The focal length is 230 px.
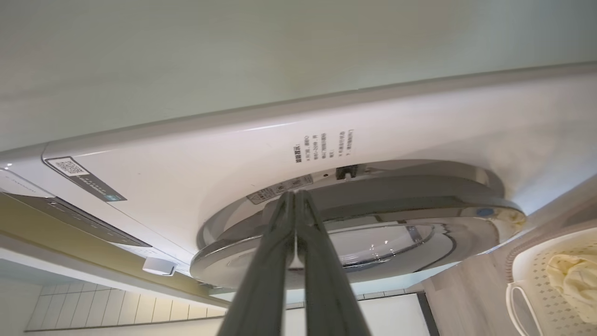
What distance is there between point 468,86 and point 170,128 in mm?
198

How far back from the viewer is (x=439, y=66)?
136 mm

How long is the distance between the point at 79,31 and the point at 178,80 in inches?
1.83

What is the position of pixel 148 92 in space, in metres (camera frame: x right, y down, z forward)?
(-0.086, -0.043, 0.131)

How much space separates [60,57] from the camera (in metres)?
0.11

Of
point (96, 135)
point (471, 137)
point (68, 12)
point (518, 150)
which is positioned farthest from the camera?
point (518, 150)

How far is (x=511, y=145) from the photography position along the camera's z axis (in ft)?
0.66

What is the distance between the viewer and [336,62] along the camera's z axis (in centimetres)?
12.8

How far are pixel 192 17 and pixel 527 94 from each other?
0.731 ft

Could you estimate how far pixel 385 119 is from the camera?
15.5 centimetres

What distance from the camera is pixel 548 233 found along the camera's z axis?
0.33 m

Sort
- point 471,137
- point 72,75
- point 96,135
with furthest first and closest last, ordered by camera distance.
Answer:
1. point 471,137
2. point 96,135
3. point 72,75

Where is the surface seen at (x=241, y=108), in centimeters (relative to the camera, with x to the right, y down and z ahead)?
(-3.6, -3.8, 14.7)

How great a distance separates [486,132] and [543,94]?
0.147ft

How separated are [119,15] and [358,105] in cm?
13.1

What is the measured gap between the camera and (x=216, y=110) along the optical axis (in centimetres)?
14.6

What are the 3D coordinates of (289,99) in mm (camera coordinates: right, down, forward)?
(-5, -44, 146)

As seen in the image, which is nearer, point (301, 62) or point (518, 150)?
point (301, 62)

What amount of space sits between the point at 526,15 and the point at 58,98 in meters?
0.27

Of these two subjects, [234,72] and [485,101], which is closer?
[234,72]

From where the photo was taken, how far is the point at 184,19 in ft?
0.34

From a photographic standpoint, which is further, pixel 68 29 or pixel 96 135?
pixel 96 135

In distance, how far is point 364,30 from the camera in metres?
0.12
